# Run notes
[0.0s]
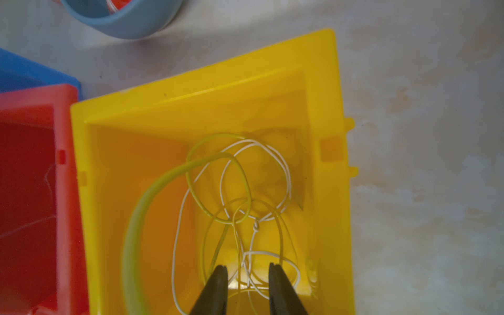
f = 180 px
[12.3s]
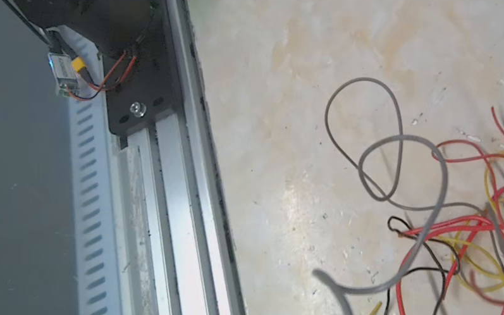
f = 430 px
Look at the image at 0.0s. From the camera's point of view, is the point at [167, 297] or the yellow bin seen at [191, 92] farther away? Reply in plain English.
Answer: The point at [167, 297] is farther.
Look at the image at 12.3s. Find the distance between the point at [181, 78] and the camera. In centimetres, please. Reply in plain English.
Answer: 40.4 centimetres or so.
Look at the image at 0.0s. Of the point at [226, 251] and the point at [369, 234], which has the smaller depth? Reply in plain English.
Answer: It looks like the point at [369, 234] is nearer.
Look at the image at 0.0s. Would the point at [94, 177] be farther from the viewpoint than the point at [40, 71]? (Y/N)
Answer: N.
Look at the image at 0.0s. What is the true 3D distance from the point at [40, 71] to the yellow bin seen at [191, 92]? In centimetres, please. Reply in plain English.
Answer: Roughly 19.1 centimetres.
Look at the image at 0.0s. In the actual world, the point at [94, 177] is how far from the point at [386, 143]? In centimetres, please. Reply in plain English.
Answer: Roughly 17.0 centimetres in a straight line.
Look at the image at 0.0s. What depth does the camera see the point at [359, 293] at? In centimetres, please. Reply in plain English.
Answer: It's 12.4 centimetres away.
